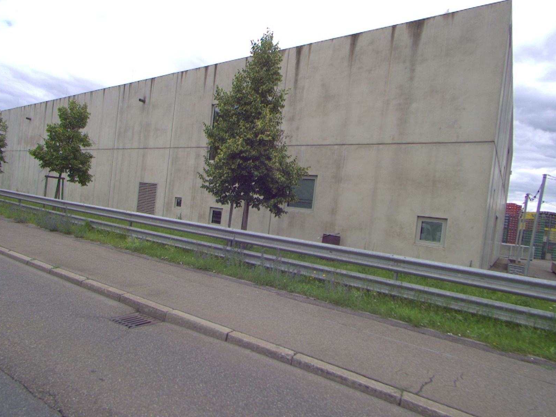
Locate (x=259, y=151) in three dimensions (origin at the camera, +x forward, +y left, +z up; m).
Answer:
(9.40, 0.51, 1.50)

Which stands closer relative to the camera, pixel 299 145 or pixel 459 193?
pixel 459 193

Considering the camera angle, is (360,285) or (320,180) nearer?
(360,285)

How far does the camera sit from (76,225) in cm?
1173

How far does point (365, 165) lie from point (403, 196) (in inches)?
62.5

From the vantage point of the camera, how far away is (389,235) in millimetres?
10829

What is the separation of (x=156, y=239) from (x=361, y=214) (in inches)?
254

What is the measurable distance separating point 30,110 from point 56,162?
16.7 m

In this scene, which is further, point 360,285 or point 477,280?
point 360,285

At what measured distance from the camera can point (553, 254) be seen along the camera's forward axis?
4393 centimetres

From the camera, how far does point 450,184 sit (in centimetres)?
1002

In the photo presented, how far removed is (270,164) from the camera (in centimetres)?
914

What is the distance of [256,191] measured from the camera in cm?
1000

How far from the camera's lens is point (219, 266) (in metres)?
7.56

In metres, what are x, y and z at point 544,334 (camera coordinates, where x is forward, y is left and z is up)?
(5.32, -3.97, -1.82)

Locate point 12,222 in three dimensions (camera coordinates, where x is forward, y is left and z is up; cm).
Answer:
(1139, 922, -48)

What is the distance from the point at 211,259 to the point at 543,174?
8691 mm

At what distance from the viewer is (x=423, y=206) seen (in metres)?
10.4

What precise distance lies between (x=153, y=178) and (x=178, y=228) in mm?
9282

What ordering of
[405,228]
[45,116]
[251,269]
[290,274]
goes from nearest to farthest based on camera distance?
[290,274] < [251,269] < [405,228] < [45,116]

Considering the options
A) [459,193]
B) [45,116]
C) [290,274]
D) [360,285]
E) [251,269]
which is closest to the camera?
[360,285]

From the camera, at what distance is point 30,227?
1076cm

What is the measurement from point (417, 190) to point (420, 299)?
5.00m
